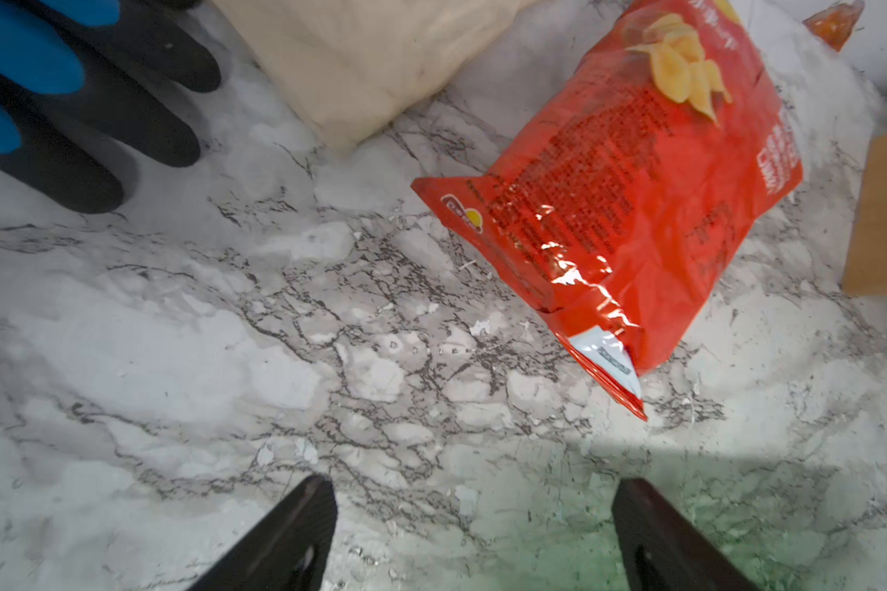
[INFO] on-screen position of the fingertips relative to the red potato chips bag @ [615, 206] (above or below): below
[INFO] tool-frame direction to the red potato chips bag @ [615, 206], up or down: up
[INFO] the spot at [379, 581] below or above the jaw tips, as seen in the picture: below
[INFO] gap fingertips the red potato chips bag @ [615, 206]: 111 millimeters
